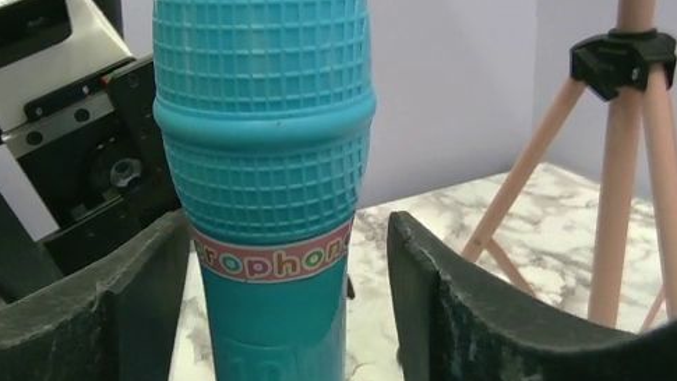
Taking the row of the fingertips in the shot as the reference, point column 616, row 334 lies below it.
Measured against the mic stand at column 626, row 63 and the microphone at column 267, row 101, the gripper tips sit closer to the microphone.
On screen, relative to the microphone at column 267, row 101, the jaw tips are lower.
